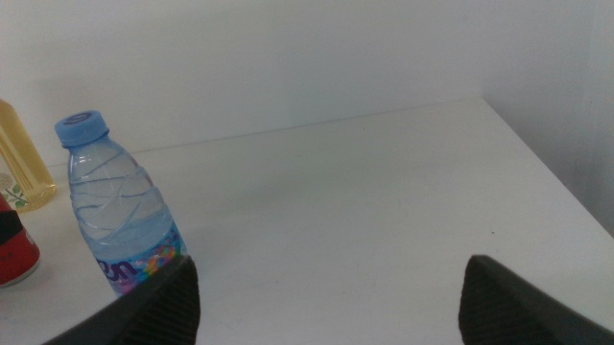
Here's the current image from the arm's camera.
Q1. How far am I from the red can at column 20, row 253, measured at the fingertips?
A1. Around 42.5 centimeters.

